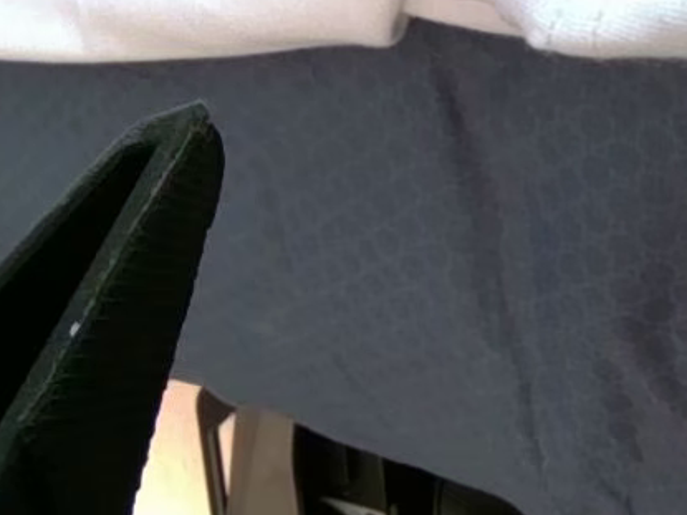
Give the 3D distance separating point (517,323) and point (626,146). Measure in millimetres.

52 millimetres

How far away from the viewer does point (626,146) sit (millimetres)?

196 millimetres

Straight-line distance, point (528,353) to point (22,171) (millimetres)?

174 millimetres

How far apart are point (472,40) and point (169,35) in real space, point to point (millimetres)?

76 millimetres

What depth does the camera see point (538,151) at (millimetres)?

209 millimetres

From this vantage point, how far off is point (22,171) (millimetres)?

331 millimetres

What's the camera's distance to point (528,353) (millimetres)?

231 millimetres

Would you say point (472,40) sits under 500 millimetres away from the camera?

Yep

